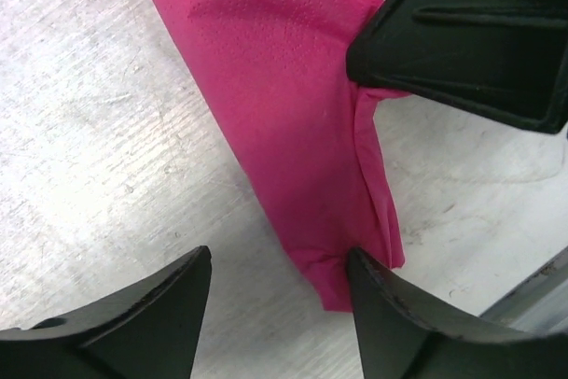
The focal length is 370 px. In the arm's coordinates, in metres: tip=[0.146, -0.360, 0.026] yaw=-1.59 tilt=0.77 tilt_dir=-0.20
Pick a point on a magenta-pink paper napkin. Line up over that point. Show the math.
Magenta-pink paper napkin: pixel (262, 47)
Going straight down, the gripper lands at: (277, 248)
Gap right in the picture ≈ -0.008 m
Gap up in the picture ≈ 0.079 m
Picture right, in the arm's axes = (cos(yaw), sin(yaw)) = (cos(-1.59), sin(-1.59)) = (-0.019, -1.000)
Picture up, in the arm's axes = (-sin(yaw), cos(yaw)) = (1.000, -0.019)
Move = gap right · picture right + gap up · picture up = -0.008 · (-0.019, -1.000) + 0.079 · (1.000, -0.019) = (0.079, 0.006) m
New position = tip + move = (0.146, -0.360) + (0.079, 0.006) = (0.225, -0.354) m
Distance to move = √(0.079² + 0.006²) = 0.079 m
Lined up before the move (within 0.02 m)? 0.079 ≥ 0.02, so no
